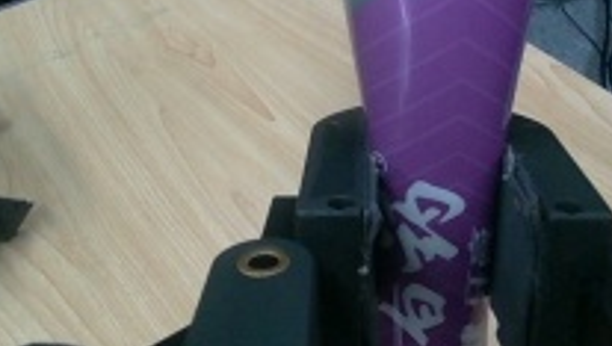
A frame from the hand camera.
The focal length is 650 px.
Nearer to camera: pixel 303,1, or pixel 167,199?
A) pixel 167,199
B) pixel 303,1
A
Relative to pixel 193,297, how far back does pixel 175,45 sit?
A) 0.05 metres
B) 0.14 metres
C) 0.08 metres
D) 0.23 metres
B
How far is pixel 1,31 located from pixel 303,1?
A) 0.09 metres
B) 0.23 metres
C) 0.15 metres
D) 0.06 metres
B
